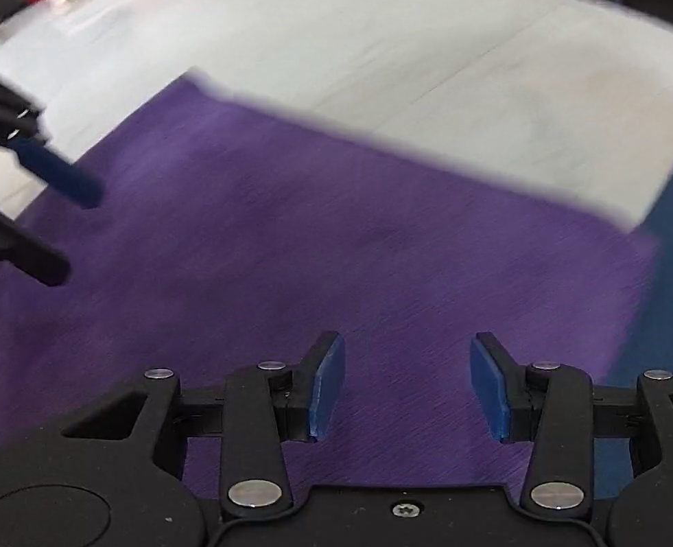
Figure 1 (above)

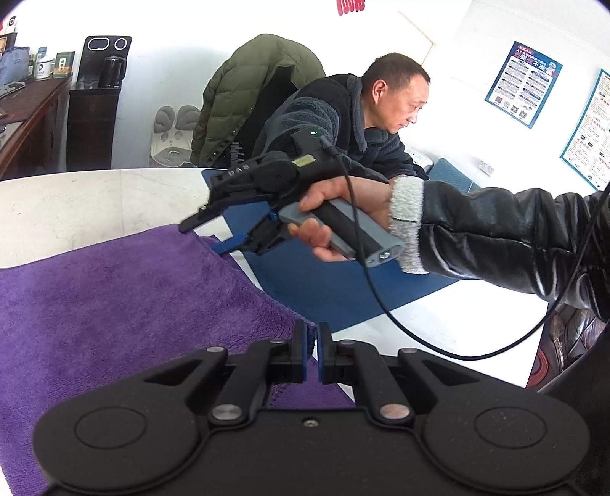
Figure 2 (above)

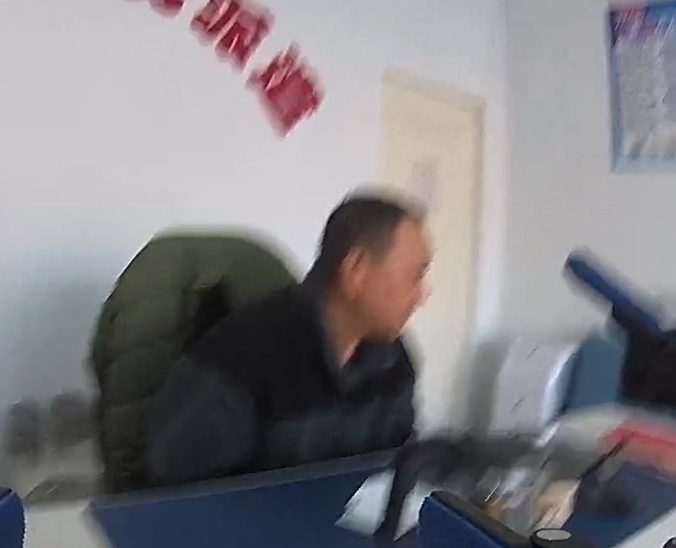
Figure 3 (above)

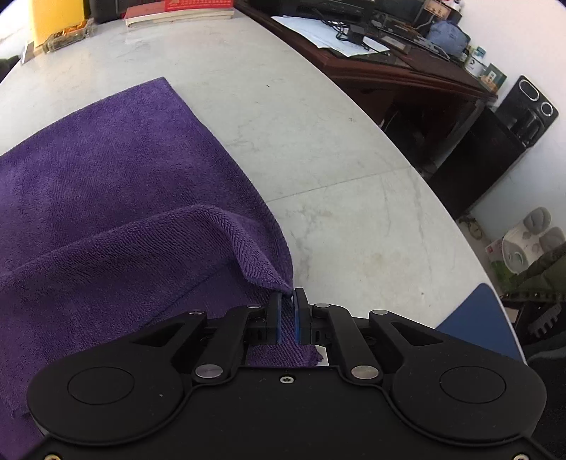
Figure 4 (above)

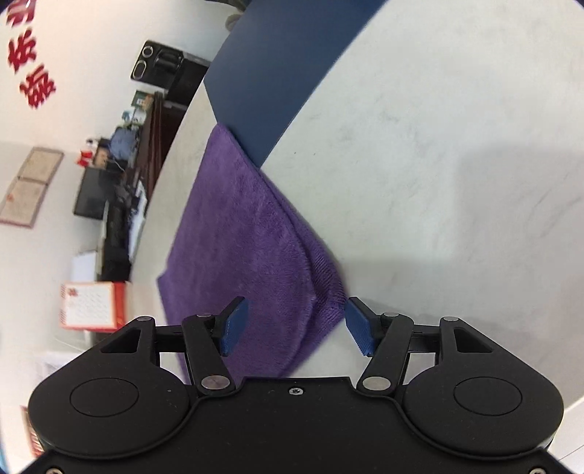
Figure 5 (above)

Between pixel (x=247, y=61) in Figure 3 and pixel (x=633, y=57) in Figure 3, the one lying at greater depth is pixel (x=633, y=57) in Figure 3.
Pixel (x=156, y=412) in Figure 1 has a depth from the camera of 8.0cm.
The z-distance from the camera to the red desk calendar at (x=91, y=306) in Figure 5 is 70.0cm.
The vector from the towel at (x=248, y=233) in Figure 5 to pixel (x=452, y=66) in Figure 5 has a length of 19.8cm.
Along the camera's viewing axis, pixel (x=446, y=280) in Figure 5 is 11.3cm out.
